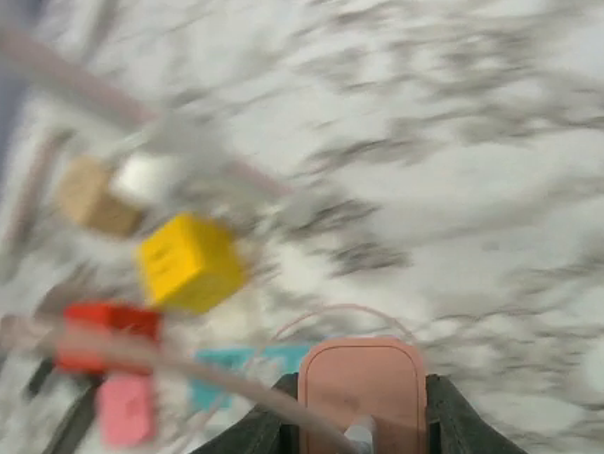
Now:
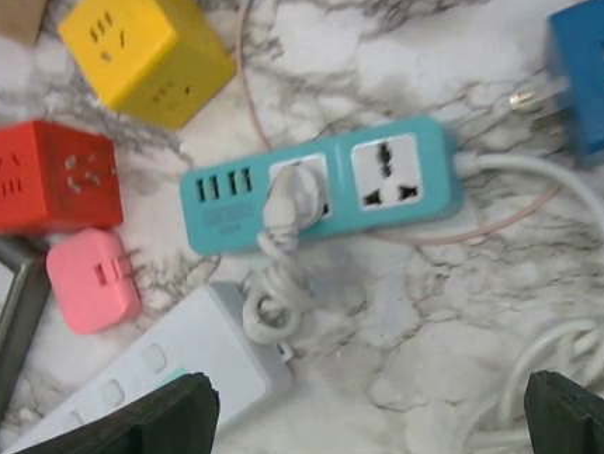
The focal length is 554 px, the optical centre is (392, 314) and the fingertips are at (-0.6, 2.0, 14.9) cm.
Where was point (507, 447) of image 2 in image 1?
out of view
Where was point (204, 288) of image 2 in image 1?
[195, 434]
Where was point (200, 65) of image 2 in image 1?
[219, 281]
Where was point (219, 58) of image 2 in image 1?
[234, 275]
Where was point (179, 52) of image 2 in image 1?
[203, 276]
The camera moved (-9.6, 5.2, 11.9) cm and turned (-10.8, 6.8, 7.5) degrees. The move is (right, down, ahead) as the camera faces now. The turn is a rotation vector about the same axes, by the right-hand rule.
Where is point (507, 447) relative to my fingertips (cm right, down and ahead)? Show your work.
Same point in image 1: out of view, so can't triangulate
Depth ≈ 27.4 cm
Right of the camera = (x − centre x) × depth ÷ focal length = (507 − 392) × 27.4 ÷ 554 = 5.7 cm
Down from the camera = (y − centre y) × depth ÷ focal length = (447 − 314) × 27.4 ÷ 554 = 6.6 cm
From the fingertips = (right, down, depth) − fingertips = (5.7, 6.6, 27.4) − (-0.6, 2.0, 14.9) = (6.3, 4.6, 12.5) cm
Would the fingertips close on that exact spot? no
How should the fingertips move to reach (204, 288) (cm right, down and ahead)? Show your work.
Same point in image 1: (195, 434)
Lens distortion: small
With the camera's turn undone = (195, 434) rotated by (10.8, -6.8, -7.5) degrees = (135, 360)
Parallax in y = 360 − 288 = 72 px
Pixels from centre = 360 − 314 = 46 px
Depth = (focal length × move down − pixels from centre × move ahead) ÷ parallax = (554 × 5.2 − 46 × 11.9) ÷ 72 = (2880.8 − 547.4) ÷ 72 = 2333.4 ÷ 72 = 32.4 cm
Right of the camera = (x − centre x) × depth ÷ focal length = (204 − 392) × 32.4 ÷ 554 = -11.0 cm
Down from the camera = (y − centre y) × depth ÷ focal length = (288 − 314) × 32.4 ÷ 554 = -1.5 cm
From the fingertips = (right, down, depth) − fingertips = (-11.0, -1.5, 32.4) − (-0.6, 2.0, 14.9) = (-10.4, -3.5, 17.5) cm
Would the fingertips close on that exact spot? no
